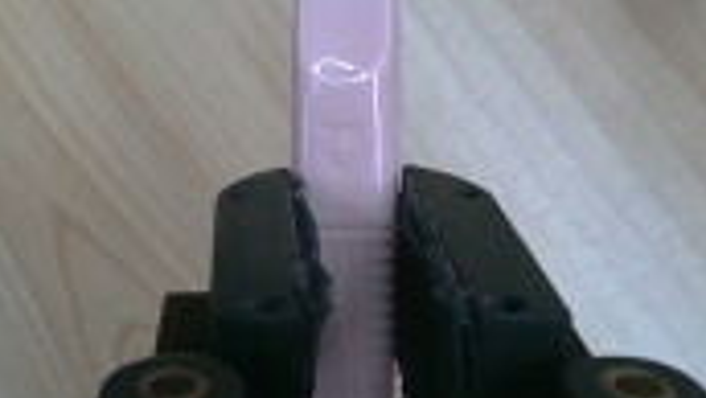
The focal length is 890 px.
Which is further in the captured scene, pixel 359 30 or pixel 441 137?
pixel 441 137

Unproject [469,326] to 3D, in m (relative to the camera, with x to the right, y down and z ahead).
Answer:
(0.010, 0.011, 0.079)

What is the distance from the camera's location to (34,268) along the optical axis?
0.632 ft

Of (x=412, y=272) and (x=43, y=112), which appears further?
(x=43, y=112)

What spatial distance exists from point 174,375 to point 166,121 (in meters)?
0.13

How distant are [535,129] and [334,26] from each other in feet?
0.37

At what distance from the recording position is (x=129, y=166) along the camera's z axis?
0.645 feet

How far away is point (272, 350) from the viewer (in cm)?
7.6

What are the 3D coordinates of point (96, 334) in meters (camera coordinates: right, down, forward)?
(-0.057, 0.030, 0.191)

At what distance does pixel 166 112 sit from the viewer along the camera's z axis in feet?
0.65

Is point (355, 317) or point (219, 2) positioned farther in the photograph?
point (219, 2)

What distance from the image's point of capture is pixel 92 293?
192 mm

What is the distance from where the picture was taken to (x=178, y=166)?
19.7cm

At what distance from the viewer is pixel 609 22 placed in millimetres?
204

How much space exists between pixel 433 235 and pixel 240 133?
0.11m

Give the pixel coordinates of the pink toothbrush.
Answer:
[346, 10]

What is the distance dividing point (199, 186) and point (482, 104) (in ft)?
0.21

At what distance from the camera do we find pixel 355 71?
3.75 inches
